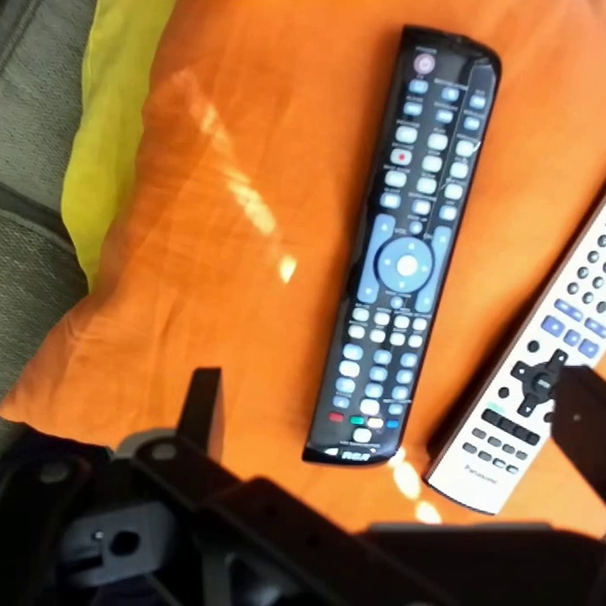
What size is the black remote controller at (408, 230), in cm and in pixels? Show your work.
Physical size ≈ 20.0 cm
Edge pixels: (354, 464), (455, 35)
Size in pixels = √((455 − 354)² + (464 − 35)²) = 441 px
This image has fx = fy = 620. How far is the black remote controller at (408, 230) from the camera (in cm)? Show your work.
Depth = focal length × physical size ÷ size in pixels = 620 × 20.0 ÷ 441 = 28.1 cm
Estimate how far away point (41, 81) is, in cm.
47.2
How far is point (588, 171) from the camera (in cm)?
30.5
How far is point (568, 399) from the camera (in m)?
0.151
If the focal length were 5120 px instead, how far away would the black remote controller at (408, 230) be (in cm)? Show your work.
Depth = focal length × physical size ÷ size in pixels = 5120 × 20.0 ÷ 441 = 232.2 cm
